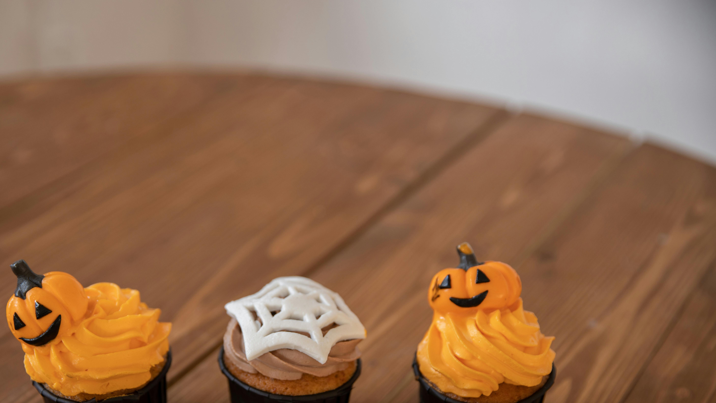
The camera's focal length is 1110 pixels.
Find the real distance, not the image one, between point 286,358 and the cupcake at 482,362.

9.0 cm.

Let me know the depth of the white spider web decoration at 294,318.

52.0 cm.

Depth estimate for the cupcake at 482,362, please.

50.9 cm.

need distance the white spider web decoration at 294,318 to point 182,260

16.8 cm.

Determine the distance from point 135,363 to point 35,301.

5.5 cm.

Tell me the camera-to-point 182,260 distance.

67.1 cm.

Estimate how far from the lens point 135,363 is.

51.4 cm.

